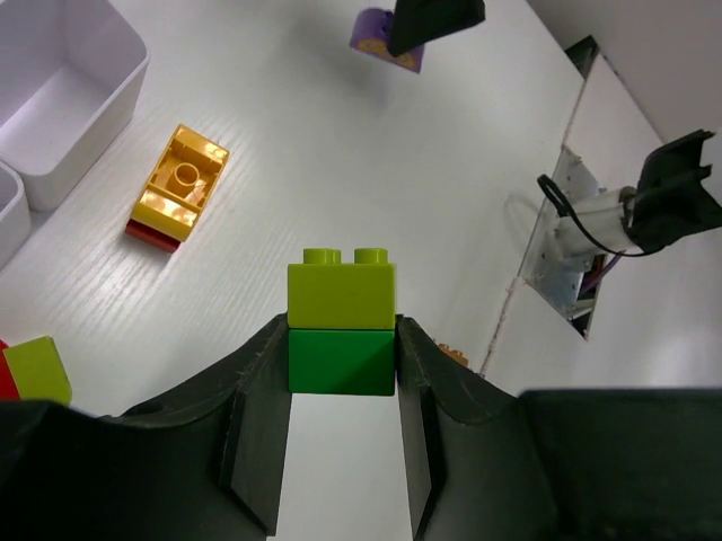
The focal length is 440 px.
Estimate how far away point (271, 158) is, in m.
0.337
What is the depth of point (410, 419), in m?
0.102
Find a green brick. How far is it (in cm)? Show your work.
Location: (329, 361)
Endpoints: (341, 393), (342, 330)
Span in pixels = √((342 - 341)² + (393 - 330)²) = 63 px
Real span ≈ 1.9 cm
Depth = focal length · real span / span in pixels = 440 · 1.9 / 63 = 13.3 cm
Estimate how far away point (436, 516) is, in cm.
7.5
